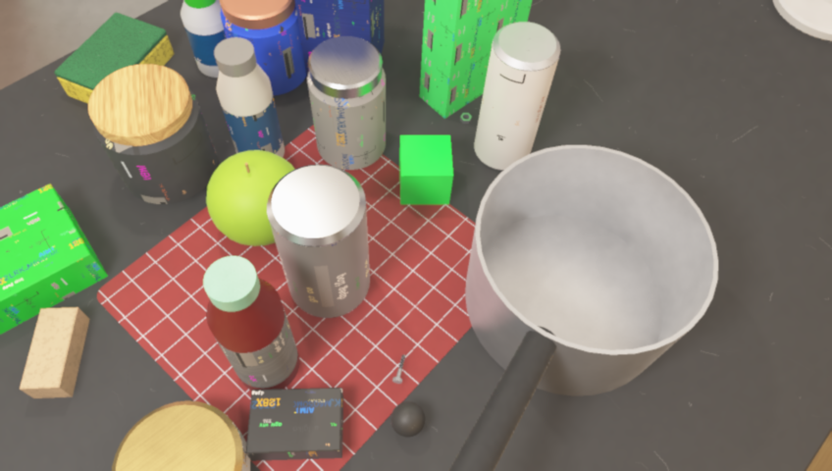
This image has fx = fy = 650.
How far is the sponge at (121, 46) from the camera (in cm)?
59.9
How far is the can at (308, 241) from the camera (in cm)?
44.3
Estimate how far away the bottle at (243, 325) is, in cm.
38.6
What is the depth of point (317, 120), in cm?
55.0
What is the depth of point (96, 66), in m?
0.609
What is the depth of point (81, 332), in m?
0.498
